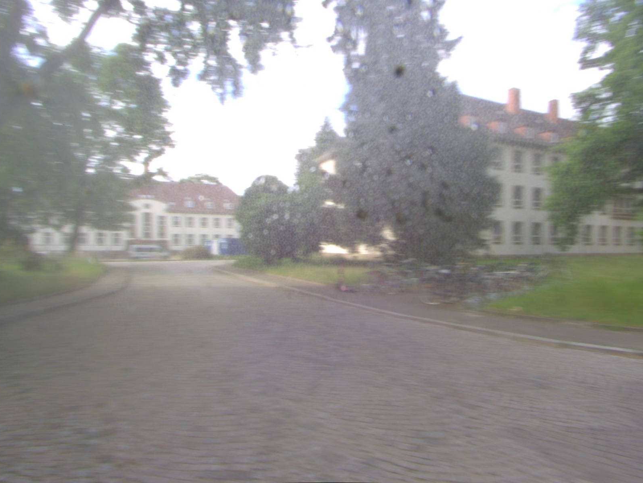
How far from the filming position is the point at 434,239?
19.4 m

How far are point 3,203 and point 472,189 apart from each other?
35.4 metres

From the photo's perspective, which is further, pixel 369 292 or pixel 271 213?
pixel 271 213

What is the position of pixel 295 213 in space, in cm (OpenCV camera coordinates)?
(-178, -187, 2771)

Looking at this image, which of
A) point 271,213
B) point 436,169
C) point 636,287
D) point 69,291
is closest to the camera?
point 636,287

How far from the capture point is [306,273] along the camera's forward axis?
67.5ft

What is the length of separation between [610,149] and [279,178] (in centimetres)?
2217

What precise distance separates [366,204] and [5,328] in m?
14.8

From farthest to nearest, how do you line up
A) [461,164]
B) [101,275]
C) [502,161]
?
[502,161] → [461,164] → [101,275]

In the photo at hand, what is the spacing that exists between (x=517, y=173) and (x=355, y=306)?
114 ft

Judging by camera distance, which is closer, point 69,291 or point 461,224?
point 69,291

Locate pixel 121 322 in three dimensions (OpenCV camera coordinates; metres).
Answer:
(-4.26, 1.66, 8.46)

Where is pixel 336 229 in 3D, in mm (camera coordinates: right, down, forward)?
(897, -692, 23786)

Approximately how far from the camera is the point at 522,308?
9134mm

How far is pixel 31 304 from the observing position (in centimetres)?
1096

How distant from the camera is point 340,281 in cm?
1505

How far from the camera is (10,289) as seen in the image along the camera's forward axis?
42.0 feet

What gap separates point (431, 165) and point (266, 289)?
33.1 ft

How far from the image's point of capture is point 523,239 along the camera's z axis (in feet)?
130

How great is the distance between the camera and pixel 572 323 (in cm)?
807

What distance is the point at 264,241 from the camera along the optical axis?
1071 inches

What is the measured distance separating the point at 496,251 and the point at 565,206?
1235 cm

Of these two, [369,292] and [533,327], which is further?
[369,292]
